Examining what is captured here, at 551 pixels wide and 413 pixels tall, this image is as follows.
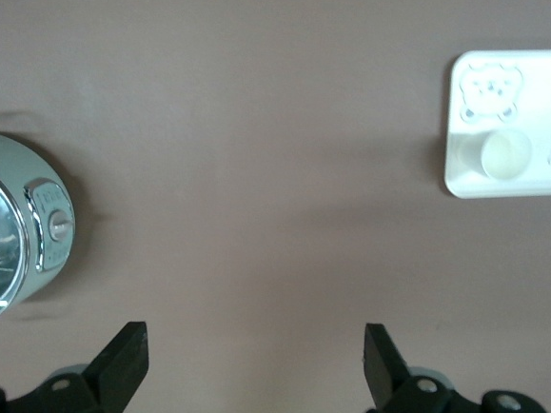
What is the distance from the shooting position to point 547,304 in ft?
2.140

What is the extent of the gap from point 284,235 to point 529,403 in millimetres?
501

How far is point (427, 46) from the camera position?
547 mm

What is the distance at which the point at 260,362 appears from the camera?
0.639 meters

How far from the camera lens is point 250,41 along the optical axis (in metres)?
0.529

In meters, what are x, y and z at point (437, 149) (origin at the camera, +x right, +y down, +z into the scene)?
(0.257, -0.090, 0.581)

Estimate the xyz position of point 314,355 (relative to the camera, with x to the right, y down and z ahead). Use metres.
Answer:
(0.068, 0.260, 0.643)

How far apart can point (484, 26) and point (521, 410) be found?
2.010ft

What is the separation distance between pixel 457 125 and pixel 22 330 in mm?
772

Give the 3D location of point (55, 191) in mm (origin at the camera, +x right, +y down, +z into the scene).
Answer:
(-293, -20, 491)

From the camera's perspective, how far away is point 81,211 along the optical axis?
565mm

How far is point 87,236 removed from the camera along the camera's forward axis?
0.574 m

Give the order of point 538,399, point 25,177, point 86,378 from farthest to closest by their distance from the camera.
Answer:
1. point 538,399
2. point 25,177
3. point 86,378

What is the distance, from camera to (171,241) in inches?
22.99

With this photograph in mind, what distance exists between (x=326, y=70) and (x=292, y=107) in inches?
2.88

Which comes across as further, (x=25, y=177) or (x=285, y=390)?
(x=285, y=390)

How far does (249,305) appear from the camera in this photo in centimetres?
61.5

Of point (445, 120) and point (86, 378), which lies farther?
point (445, 120)

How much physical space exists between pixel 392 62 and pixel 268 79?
18.8 centimetres

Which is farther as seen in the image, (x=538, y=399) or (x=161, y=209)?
(x=538, y=399)

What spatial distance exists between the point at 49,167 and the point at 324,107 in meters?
0.407

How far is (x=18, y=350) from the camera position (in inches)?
23.87

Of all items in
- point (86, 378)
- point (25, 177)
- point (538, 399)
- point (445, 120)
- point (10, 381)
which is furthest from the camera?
point (538, 399)
